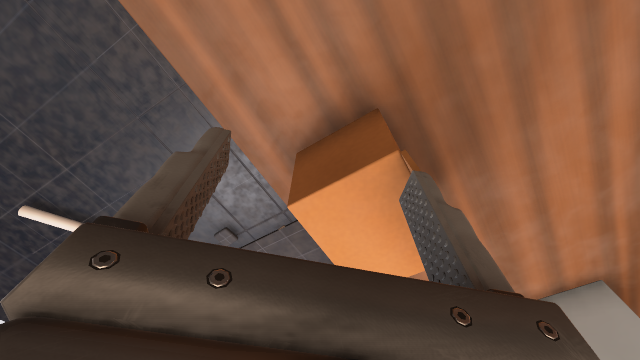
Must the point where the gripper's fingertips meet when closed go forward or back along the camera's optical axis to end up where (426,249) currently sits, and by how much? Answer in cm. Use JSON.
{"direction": "back", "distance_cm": 3.0}

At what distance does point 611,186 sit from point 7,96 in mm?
1712

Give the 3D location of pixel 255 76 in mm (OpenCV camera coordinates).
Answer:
(-62, -100, 288)

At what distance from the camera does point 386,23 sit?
0.263 m

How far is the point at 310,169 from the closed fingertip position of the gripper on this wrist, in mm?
123

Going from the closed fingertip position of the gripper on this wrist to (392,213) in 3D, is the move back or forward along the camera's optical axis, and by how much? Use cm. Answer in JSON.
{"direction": "forward", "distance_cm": 9.5}

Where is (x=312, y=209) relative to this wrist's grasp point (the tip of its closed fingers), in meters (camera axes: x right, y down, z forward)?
(-0.007, 0.031, 0.093)

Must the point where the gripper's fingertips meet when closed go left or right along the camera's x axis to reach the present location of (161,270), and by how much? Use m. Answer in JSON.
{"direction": "left", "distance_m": 0.030}

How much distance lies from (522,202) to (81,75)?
1.364 m

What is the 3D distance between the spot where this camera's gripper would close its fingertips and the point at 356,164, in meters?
0.088

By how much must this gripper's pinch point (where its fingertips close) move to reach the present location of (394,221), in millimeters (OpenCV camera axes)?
(62, 41, 99)

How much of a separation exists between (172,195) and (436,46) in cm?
26.8

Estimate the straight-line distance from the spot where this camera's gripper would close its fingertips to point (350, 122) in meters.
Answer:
0.170

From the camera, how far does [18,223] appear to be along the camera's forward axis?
56.25 inches

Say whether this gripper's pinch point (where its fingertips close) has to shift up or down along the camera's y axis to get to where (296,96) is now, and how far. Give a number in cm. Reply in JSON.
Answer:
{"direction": "up", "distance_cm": 7.7}

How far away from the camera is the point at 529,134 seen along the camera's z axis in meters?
0.316

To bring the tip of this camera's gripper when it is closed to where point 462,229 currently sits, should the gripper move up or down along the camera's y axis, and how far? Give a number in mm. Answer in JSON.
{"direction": "down", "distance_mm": 25}

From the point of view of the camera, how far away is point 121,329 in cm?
4.7

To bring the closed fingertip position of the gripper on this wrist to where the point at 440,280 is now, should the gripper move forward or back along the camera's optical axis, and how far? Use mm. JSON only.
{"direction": "back", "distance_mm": 44}

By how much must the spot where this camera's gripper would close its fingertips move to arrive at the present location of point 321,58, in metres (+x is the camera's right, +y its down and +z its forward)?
(0.001, -0.107, 0.126)
